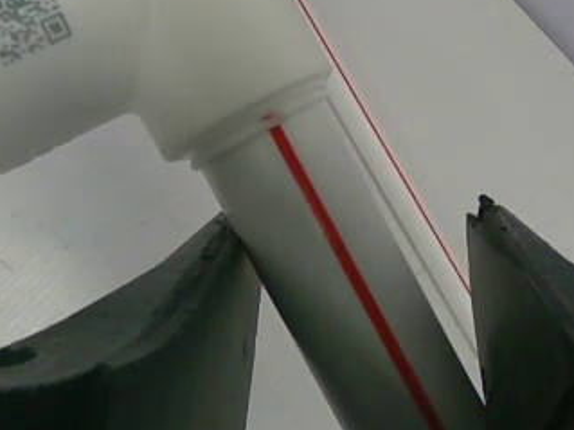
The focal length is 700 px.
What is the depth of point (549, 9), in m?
0.63
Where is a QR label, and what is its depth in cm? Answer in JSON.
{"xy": [24, 22], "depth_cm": 10.1}
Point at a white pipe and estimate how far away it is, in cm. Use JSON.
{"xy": [340, 283], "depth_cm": 12.0}
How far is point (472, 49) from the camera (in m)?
0.61
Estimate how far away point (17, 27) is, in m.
0.10
